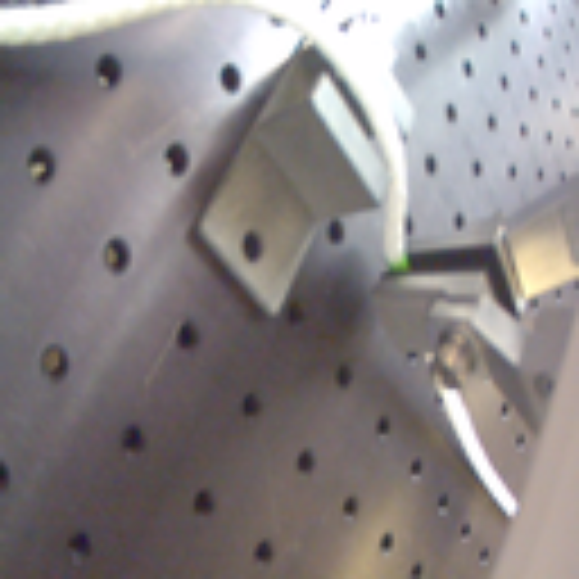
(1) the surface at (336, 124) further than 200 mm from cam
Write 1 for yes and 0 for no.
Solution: 0
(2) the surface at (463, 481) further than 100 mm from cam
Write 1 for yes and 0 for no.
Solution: 1
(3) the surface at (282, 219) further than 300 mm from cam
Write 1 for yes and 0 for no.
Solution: 0
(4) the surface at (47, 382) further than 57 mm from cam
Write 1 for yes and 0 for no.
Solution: 1
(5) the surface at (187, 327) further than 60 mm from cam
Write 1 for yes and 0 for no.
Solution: 1
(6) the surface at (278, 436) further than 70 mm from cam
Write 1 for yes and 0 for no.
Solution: 1
